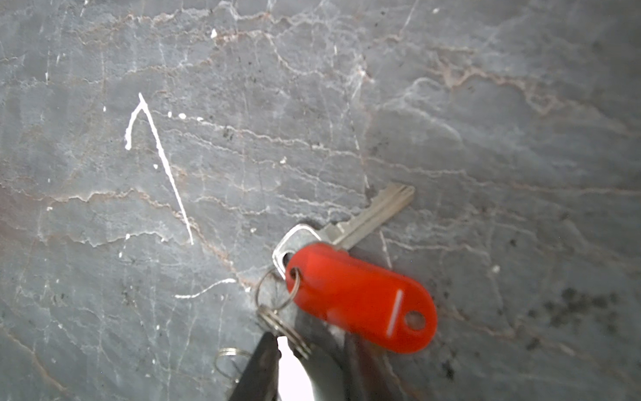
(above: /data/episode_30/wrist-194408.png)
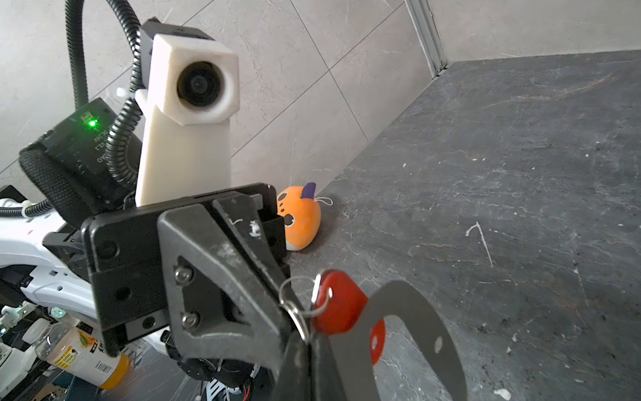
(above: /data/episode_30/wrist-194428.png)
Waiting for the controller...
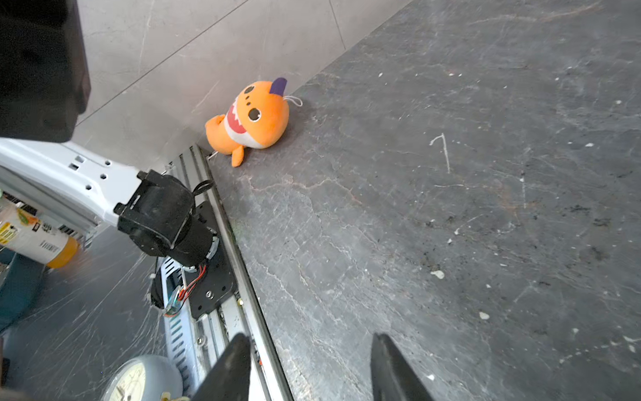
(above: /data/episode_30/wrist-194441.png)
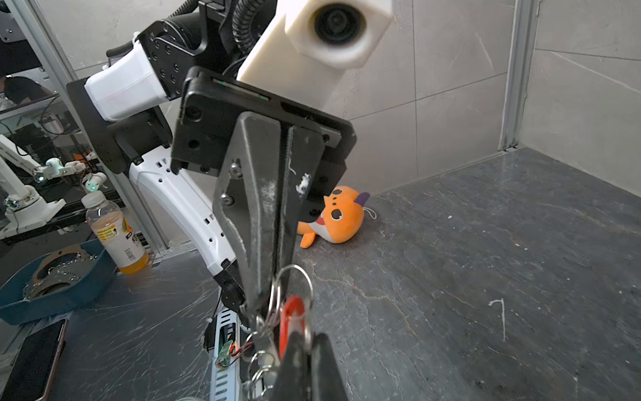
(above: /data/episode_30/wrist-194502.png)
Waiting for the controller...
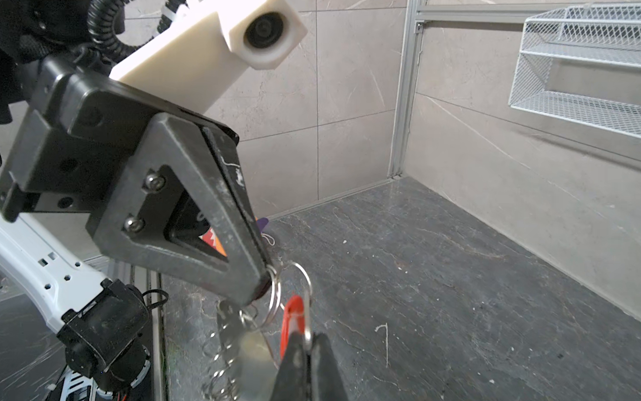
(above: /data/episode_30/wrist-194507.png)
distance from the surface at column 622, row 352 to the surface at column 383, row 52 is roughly 72.2 cm
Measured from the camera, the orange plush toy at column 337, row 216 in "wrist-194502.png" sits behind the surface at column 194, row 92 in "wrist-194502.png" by 47.4 cm.
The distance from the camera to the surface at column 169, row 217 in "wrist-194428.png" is 12.9 cm.
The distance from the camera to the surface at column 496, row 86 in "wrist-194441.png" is 42.7 cm.
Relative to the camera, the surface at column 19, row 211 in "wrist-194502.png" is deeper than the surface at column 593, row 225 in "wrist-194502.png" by 41.8 cm.
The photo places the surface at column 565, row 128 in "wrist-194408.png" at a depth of 7.9 cm.
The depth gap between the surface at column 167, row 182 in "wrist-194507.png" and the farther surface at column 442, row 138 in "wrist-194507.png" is 67.4 cm.
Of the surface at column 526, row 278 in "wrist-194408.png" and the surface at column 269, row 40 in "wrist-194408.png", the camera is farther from the surface at column 269, row 40 in "wrist-194408.png".
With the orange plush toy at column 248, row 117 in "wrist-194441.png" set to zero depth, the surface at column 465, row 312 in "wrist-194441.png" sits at -21.0 cm.
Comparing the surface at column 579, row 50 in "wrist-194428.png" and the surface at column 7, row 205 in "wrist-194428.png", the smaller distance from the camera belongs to the surface at column 7, row 205 in "wrist-194428.png".
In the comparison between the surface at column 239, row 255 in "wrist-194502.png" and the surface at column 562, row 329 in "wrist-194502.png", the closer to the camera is the surface at column 239, row 255 in "wrist-194502.png".
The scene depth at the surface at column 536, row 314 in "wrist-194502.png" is 45.4 cm.
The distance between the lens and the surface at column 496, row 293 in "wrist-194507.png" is 55.7 cm.
